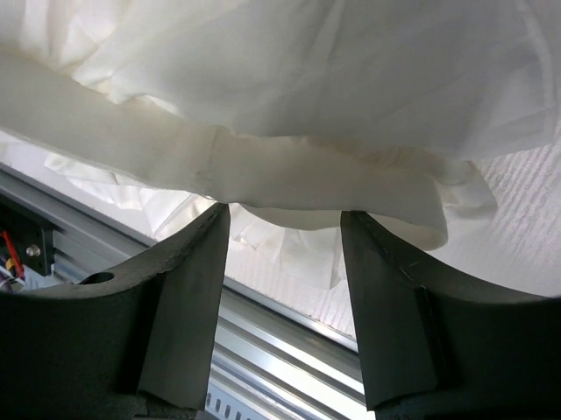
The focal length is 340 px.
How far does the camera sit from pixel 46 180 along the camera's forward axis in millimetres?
344

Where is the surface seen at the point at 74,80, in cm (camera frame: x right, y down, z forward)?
(-12.1, -7.6, 18.8)

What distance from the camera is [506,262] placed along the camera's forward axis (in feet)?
0.62

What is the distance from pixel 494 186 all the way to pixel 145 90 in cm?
18.8

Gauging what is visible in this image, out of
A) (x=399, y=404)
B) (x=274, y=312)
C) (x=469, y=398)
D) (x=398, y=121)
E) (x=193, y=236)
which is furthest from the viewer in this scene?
(x=274, y=312)

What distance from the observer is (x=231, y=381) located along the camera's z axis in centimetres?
27.8

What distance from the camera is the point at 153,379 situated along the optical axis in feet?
0.23

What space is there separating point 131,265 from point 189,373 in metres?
0.04

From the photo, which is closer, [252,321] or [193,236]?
[193,236]

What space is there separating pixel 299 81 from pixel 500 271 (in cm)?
15.3

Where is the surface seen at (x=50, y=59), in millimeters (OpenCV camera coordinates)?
(-134, -89, 188)

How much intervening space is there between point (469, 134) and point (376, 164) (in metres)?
0.04

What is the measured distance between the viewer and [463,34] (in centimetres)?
13.1

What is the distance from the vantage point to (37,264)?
0.37 meters

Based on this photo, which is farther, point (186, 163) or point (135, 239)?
point (135, 239)

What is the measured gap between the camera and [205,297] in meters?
0.11

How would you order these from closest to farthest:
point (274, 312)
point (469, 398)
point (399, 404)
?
point (469, 398) < point (399, 404) < point (274, 312)

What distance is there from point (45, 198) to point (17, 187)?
0.04 m

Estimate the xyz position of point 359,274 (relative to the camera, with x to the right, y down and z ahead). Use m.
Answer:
(0.024, 0.020, 0.114)

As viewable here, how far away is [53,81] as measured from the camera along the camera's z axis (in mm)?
186

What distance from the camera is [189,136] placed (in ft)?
0.58

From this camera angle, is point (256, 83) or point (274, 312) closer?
point (256, 83)

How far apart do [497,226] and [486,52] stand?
93 millimetres
